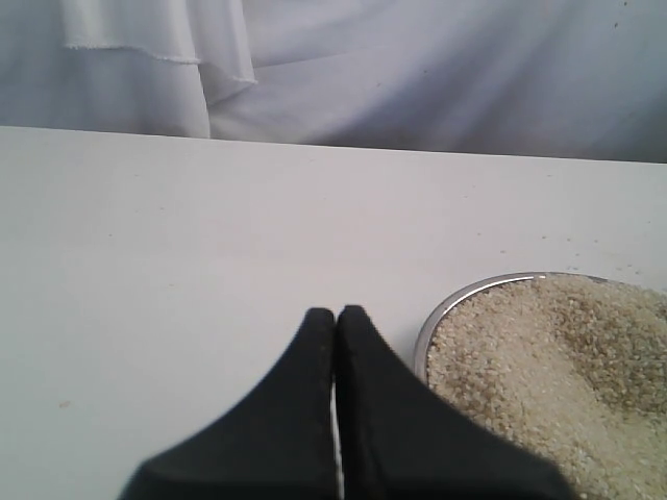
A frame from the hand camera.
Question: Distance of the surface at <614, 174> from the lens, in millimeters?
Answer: Roughly 584 mm

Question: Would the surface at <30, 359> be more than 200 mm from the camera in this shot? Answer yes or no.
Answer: Yes

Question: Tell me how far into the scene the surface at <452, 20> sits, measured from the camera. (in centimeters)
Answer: Roughly 66 cm

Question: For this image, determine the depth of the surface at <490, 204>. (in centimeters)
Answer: Roughly 53 cm

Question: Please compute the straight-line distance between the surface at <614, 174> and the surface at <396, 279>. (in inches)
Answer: Roughly 13 in

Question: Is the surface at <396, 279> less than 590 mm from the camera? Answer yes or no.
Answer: Yes

